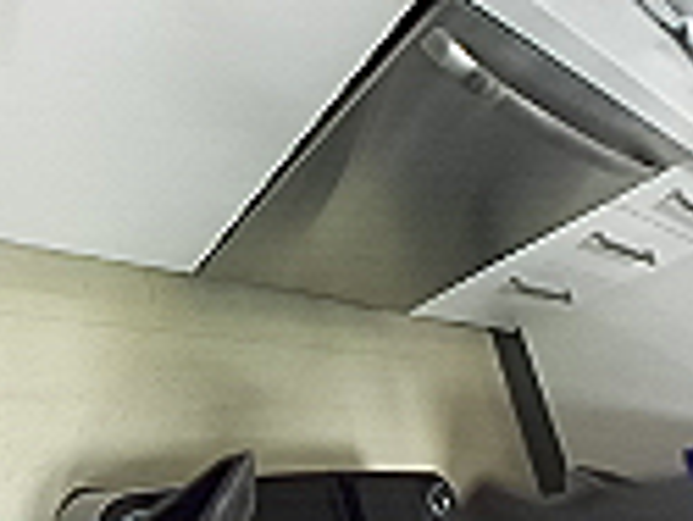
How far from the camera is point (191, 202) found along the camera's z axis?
84.5 centimetres

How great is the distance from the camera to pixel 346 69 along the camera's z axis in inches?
25.42

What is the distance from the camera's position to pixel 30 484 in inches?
31.51

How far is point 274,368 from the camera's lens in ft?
3.854

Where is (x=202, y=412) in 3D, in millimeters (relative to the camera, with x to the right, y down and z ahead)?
(-297, 314, 1021)

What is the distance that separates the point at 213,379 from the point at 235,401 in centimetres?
6.8

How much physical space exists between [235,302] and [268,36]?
731 millimetres

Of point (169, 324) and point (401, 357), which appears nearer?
point (169, 324)

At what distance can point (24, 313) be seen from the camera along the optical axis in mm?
908

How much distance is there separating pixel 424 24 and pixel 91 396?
32.86 inches

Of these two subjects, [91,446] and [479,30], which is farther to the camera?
[91,446]

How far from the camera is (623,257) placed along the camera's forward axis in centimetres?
125.7

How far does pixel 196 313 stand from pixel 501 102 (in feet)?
2.575

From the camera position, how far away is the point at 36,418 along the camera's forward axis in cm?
84.4

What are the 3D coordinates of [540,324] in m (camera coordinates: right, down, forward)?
(0.596, 0.197, 1.584)

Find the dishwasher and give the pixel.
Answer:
(440, 196)

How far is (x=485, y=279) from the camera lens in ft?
4.169

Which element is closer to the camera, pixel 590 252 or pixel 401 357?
pixel 590 252
